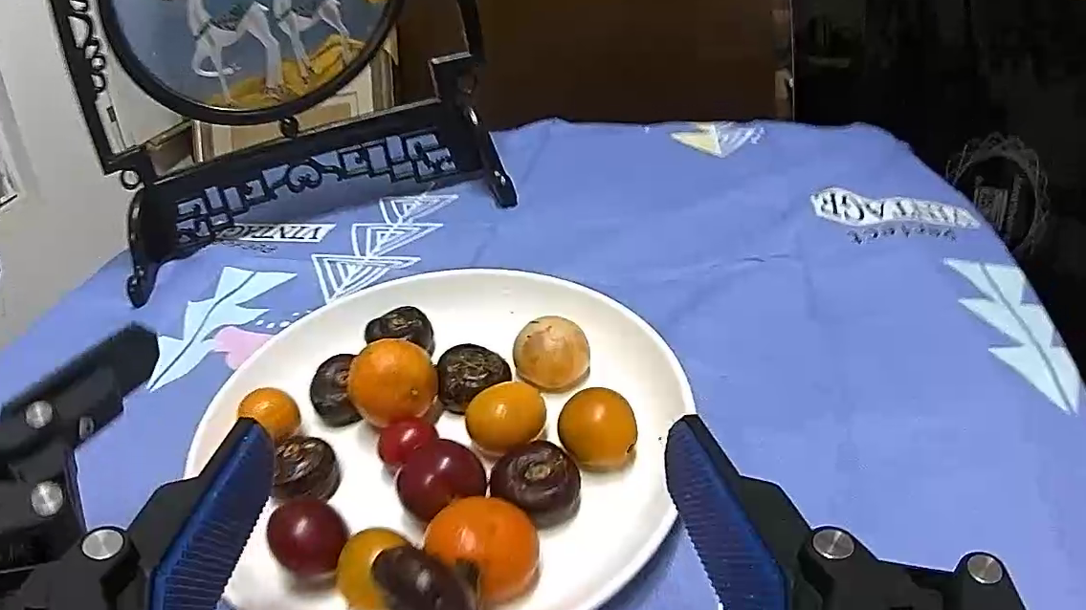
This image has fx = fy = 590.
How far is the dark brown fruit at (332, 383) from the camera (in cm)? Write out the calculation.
Real span ≈ 4.1 cm
Edges: (330, 356), (336, 427)
Apparent span = √((336 − 330)² + (427 − 356)²) = 71 px
Depth = focal length × real span ÷ apparent span = 590 × 4.1 ÷ 71 = 34.1 cm
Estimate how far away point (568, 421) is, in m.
0.26
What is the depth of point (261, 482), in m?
0.11
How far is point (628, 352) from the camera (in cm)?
31.0
